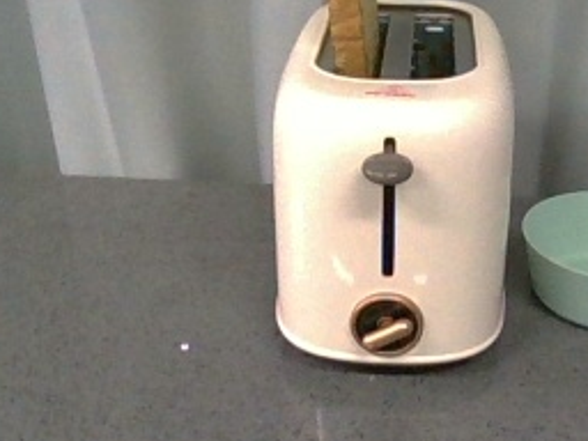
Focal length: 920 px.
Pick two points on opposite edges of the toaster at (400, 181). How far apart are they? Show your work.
True span: about 12.2 cm
Opposite edges: (274, 181), (508, 181)
Apparent span = 508 - 274 = 234 px
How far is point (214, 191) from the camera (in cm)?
75.2
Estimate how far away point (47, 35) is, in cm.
69.6
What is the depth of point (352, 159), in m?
0.454
